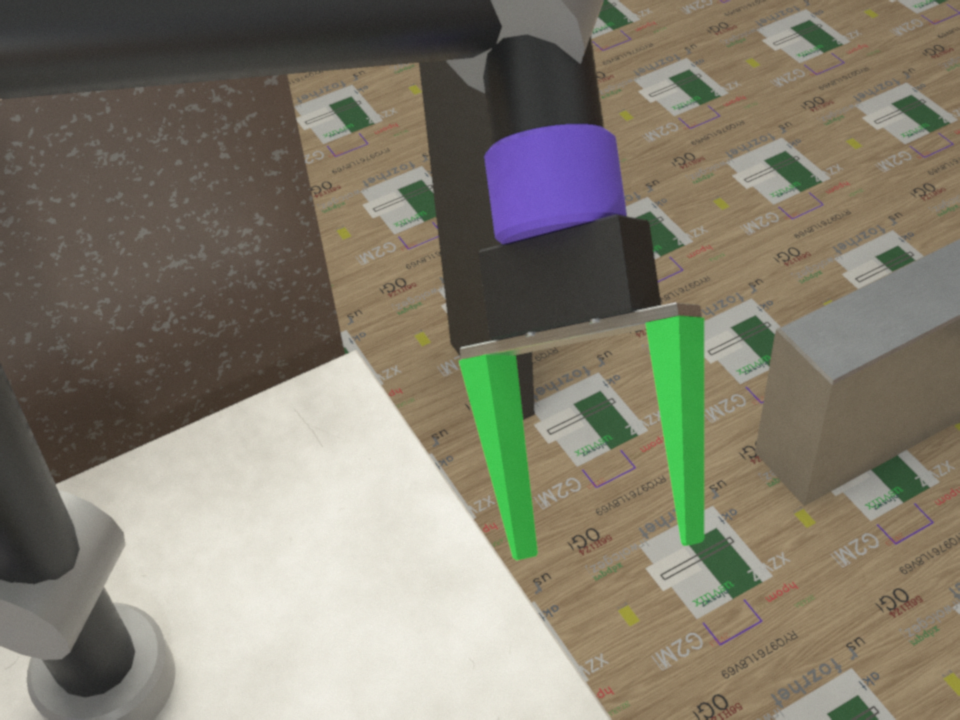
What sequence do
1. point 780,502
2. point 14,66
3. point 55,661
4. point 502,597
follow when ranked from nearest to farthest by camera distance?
point 14,66 → point 55,661 → point 502,597 → point 780,502

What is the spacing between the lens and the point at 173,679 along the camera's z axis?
83.1cm

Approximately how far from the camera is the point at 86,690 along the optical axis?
0.788 m

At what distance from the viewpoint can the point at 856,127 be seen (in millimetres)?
2540

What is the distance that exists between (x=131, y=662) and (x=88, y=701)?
0.112ft

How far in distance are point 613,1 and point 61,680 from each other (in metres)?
2.395

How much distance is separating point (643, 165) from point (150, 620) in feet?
6.039

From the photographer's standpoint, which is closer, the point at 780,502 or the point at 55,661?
the point at 55,661

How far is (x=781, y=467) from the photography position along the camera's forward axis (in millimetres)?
1963

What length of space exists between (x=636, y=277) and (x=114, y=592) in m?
0.506

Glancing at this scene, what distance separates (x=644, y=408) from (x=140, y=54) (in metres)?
1.667

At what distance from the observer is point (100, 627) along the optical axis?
2.490 feet

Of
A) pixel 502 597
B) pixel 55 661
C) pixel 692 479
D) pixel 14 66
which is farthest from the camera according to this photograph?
pixel 502 597

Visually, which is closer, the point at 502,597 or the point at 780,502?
the point at 502,597

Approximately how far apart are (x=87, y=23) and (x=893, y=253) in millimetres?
2032

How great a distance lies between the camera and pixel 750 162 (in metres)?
2.489

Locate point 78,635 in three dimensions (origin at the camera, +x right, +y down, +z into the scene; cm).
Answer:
(-22.8, 15.6, 72.2)

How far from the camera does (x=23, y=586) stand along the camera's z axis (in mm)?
693

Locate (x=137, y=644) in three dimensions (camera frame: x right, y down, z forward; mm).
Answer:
(-220, 183, 817)

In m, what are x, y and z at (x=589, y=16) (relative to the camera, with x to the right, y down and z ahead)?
(0.049, -0.152, 0.564)

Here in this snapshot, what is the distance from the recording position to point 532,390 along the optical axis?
2050mm

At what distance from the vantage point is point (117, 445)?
3.456 ft

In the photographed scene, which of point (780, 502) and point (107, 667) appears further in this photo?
point (780, 502)
